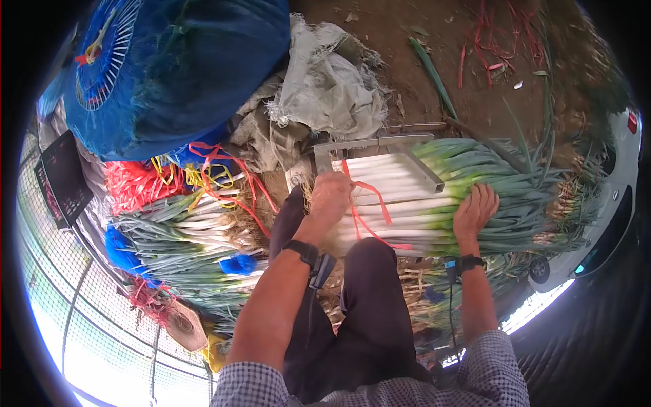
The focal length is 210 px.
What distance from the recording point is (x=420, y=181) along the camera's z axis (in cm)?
48.8

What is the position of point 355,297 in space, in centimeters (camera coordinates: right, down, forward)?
(4.6, 20.5, 45.9)

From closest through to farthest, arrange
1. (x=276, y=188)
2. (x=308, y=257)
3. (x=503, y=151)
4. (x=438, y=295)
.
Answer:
1. (x=308, y=257)
2. (x=503, y=151)
3. (x=276, y=188)
4. (x=438, y=295)

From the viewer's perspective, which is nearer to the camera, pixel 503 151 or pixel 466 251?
pixel 466 251

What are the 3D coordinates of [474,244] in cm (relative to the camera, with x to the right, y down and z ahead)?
(34.6, 8.5, 43.2)

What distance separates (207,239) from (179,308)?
1.045 metres

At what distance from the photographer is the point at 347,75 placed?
1.899ft

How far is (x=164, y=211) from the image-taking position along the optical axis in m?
0.744

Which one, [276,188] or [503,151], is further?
[276,188]

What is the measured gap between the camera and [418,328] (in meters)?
2.038

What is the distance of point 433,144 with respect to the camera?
606 millimetres

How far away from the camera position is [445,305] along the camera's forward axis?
1.443 meters

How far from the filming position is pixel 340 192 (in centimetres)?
42.7

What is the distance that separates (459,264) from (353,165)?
1.285 ft

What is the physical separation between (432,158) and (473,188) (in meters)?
0.177

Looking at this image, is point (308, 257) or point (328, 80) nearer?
point (308, 257)

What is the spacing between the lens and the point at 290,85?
1.343ft

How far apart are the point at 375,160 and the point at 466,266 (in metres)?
0.387

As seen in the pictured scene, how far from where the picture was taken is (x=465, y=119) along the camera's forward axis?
2.660 feet

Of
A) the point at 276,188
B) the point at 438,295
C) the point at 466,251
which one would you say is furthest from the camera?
the point at 438,295

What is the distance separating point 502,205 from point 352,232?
16.65 inches

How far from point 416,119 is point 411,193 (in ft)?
1.633

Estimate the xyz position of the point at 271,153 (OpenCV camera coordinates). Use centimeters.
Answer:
(-21.8, -19.4, 67.1)
